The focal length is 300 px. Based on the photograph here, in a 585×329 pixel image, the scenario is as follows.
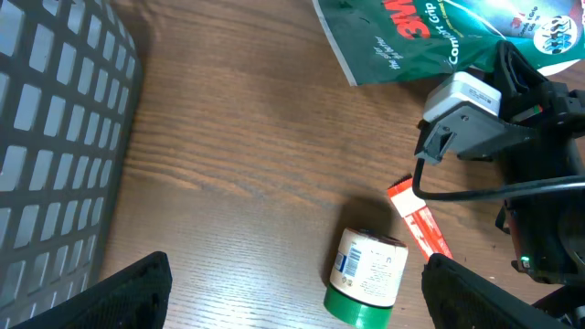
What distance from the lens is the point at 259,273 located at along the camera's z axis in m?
0.33

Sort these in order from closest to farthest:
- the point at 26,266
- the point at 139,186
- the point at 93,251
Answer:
1. the point at 26,266
2. the point at 93,251
3. the point at 139,186

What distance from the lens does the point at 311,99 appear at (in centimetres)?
34.9

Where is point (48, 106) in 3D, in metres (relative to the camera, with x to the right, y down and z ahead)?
(-0.156, -0.037, 0.187)

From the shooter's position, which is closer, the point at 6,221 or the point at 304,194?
the point at 6,221

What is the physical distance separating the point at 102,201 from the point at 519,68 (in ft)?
1.34

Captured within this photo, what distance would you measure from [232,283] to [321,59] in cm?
27.7

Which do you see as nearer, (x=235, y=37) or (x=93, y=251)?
(x=93, y=251)

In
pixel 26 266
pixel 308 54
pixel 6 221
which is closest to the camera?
pixel 6 221

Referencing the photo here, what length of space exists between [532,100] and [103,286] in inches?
11.20

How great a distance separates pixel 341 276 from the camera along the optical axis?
11.19 inches

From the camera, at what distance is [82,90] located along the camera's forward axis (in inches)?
8.56

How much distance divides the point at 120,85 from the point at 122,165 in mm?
97

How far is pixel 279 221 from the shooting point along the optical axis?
33.7 cm

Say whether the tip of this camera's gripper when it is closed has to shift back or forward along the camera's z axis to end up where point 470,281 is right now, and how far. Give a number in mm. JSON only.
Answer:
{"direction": "back", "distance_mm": 22}

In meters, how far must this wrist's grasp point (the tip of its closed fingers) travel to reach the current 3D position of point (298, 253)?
0.25

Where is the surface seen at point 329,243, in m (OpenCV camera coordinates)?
(0.039, 0.089, 0.337)

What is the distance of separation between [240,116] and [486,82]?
251 mm

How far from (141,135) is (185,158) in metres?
0.06

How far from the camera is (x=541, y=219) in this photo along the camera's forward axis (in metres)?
0.22

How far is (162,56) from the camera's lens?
34.4cm

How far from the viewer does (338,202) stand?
1.120ft

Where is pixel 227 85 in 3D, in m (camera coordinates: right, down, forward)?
(-0.079, -0.092, 0.345)

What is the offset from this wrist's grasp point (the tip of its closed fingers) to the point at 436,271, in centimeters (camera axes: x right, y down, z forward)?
(4.3, -0.2, -0.8)

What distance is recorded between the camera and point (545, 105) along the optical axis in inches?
8.45

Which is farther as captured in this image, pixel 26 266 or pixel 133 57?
pixel 133 57

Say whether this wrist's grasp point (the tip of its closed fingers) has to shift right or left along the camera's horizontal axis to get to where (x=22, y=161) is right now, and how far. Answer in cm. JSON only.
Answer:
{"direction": "left", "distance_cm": 16.0}
